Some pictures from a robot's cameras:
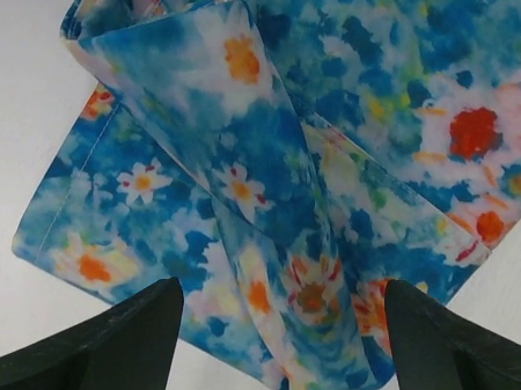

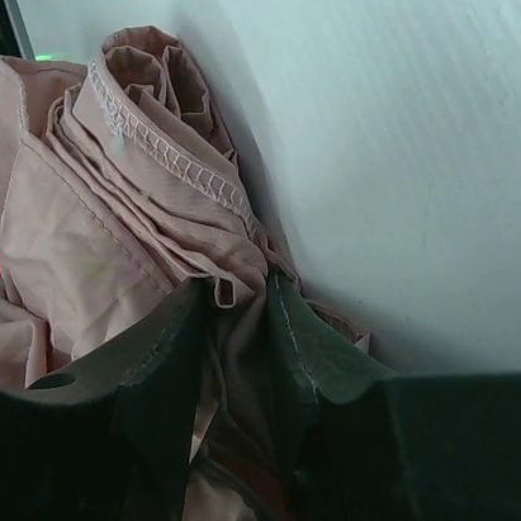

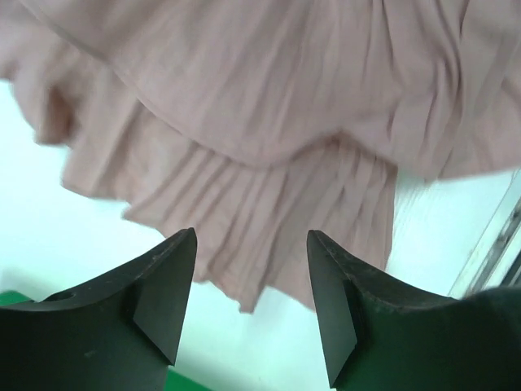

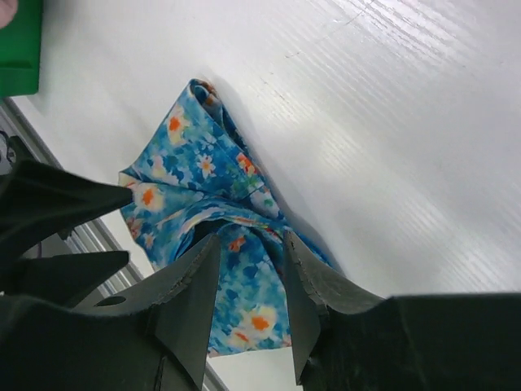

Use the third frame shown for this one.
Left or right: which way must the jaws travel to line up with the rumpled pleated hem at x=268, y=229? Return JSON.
{"value": "right"}
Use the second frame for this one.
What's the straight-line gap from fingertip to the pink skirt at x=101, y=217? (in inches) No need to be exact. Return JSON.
{"value_in": 2}
